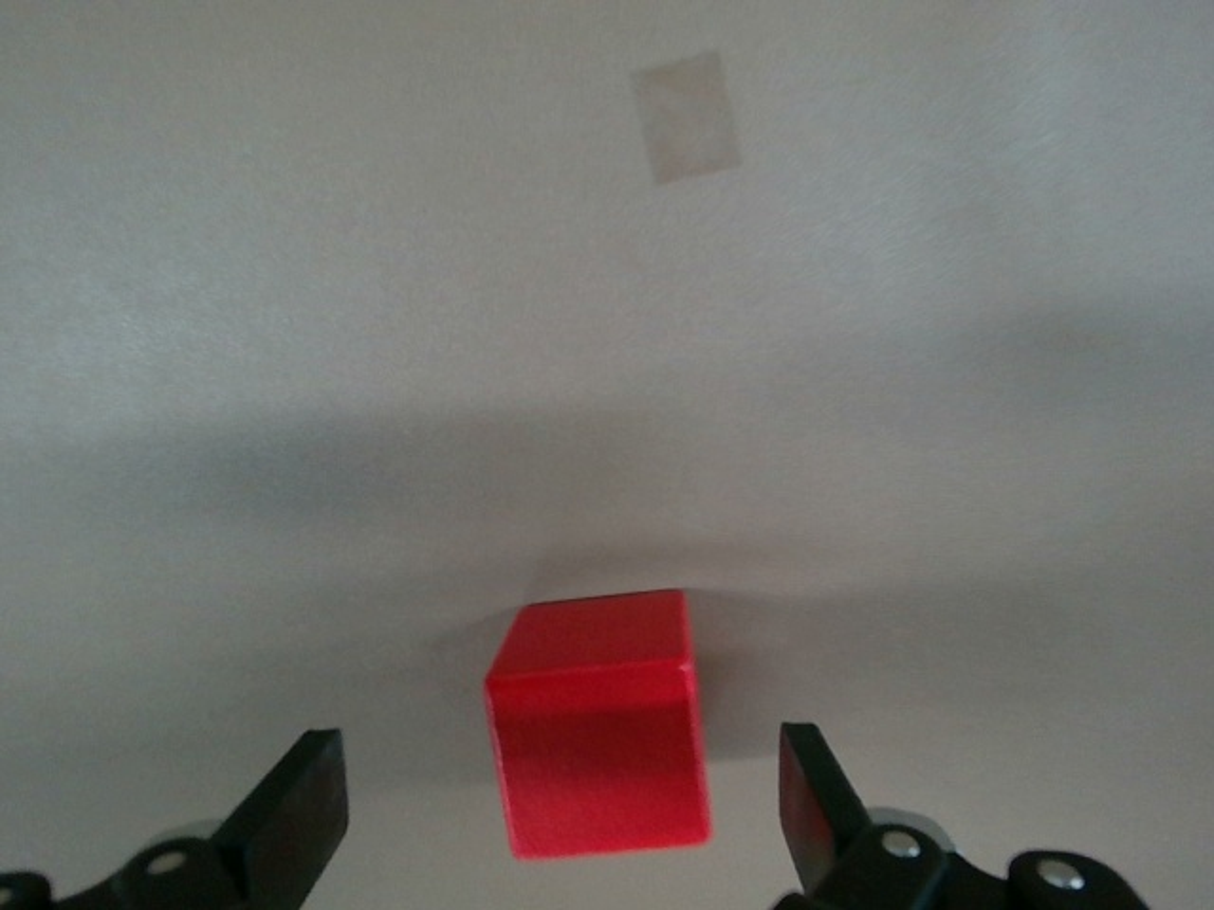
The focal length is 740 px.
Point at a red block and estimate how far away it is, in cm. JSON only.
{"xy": [592, 696], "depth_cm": 16.6}
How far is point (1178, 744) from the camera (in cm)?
21.3
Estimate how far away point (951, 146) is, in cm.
18.7
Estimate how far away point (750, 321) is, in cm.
19.6
